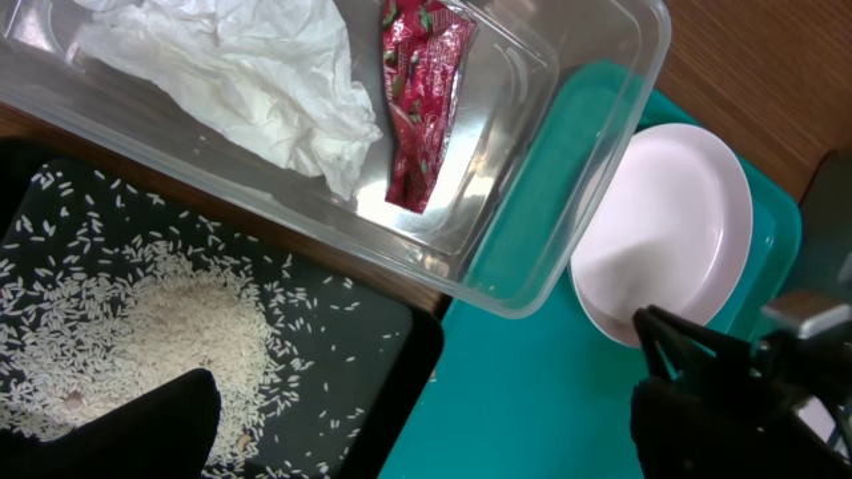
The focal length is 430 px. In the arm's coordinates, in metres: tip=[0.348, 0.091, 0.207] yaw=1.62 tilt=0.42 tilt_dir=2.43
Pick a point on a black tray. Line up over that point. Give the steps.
Black tray: at (404, 371)
Going straight down, the gripper lands at: (334, 245)
Gap right in the picture ≈ 0.049 m
Gap up in the picture ≈ -0.101 m
Picture right, in the arm's axes = (cos(yaw), sin(yaw)) = (cos(1.62), sin(1.62)) = (-0.049, 0.999)
Picture up, in the arm's axes = (-sin(yaw), cos(yaw)) = (-0.999, -0.049)
Move = gap right * picture right + gap up * picture up = 0.049 * (-0.049, 0.999) + (-0.101) * (-0.999, -0.049) = (0.098, 0.054) m
Target = tip + move = (0.348, 0.091) + (0.098, 0.054) = (0.446, 0.145) m
Distance to move = sqrt(0.098^2 + 0.054^2) = 0.112 m
Lined up already (within 0.02 m)? 0.112 >= 0.02, so no
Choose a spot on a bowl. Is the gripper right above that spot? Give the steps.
Bowl: at (660, 253)
Going straight down, the gripper lands at: (334, 245)
Gap right in the picture ≈ 0.281 m
Gap up in the picture ≈ -0.020 m
Picture right, in the arm's axes = (cos(yaw), sin(yaw)) = (cos(1.62), sin(1.62)) = (-0.049, 0.999)
Picture up, in the arm's axes = (-sin(yaw), cos(yaw)) = (-0.999, -0.049)
Move = gap right * picture right + gap up * picture up = 0.281 * (-0.049, 0.999) + (-0.020) * (-0.999, -0.049) = (0.006, 0.282) m
Target = tip + move = (0.348, 0.091) + (0.006, 0.282) = (0.354, 0.373) m
Distance to move = sqrt(0.006^2 + 0.282^2) = 0.282 m
Lined up (within 0.02 m)? 0.282 >= 0.02, so no
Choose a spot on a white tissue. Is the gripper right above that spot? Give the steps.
White tissue: at (246, 59)
Going straight down, the gripper lands at: (334, 245)
Gap right in the picture ≈ -0.047 m
Gap up in the picture ≈ 0.108 m
Picture right, in the arm's axes = (cos(yaw), sin(yaw)) = (cos(1.62), sin(1.62)) = (-0.049, 0.999)
Picture up, in the arm's axes = (-sin(yaw), cos(yaw)) = (-0.999, -0.049)
Move = gap right * picture right + gap up * picture up = -0.047 * (-0.049, 0.999) + 0.108 * (-0.999, -0.049) = (-0.106, -0.052) m
Target = tip + move = (0.348, 0.091) + (-0.106, -0.052) = (0.242, 0.039) m
Distance to move = sqrt((-0.106)^2 + (-0.052)^2) = 0.118 m
Lined up (within 0.02 m)? 0.118 >= 0.02, so no
